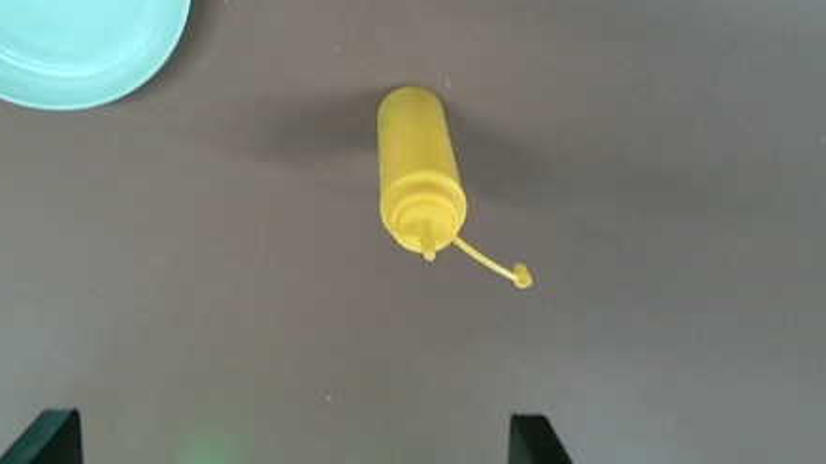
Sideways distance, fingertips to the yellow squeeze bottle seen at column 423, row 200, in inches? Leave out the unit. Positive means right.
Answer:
2.1
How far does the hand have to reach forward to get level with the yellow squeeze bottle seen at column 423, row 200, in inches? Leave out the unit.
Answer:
9.1
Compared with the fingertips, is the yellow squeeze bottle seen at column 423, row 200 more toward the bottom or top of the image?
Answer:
top
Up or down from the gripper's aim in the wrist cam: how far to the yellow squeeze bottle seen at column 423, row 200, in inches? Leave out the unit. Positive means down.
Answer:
-0.6
